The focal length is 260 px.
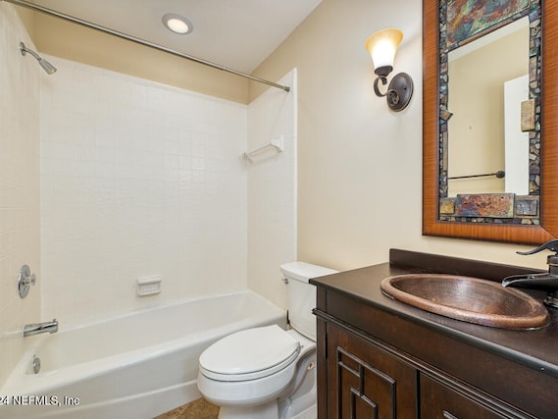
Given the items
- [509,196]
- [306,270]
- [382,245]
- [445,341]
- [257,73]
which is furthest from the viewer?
[257,73]

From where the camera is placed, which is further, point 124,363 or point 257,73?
point 257,73

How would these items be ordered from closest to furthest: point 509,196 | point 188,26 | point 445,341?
point 445,341, point 509,196, point 188,26

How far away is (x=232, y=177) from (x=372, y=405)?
6.74 ft

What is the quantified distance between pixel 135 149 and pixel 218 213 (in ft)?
2.71

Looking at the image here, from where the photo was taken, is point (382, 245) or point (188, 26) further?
point (188, 26)

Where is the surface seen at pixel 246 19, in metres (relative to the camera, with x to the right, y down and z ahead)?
(-0.21, -1.28, 1.72)

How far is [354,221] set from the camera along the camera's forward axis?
1381 mm

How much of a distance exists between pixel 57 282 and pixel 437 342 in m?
2.24

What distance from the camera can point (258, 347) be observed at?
131 cm

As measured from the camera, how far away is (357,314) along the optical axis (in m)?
0.76

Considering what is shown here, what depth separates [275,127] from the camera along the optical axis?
2.06m

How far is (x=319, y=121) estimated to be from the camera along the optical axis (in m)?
1.61

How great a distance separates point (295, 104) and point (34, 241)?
1.89 m

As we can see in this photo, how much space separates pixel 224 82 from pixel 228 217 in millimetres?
1243

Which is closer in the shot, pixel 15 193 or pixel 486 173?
pixel 486 173

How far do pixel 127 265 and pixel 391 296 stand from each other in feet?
6.49

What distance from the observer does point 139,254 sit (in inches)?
80.7

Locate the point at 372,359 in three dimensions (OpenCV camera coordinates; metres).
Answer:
(0.26, 0.42, 0.71)

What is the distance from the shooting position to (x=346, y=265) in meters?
1.43

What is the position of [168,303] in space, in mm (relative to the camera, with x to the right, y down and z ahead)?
(-913, 778, 2146)

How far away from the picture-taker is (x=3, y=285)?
1210 millimetres

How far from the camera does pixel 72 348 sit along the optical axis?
5.73ft
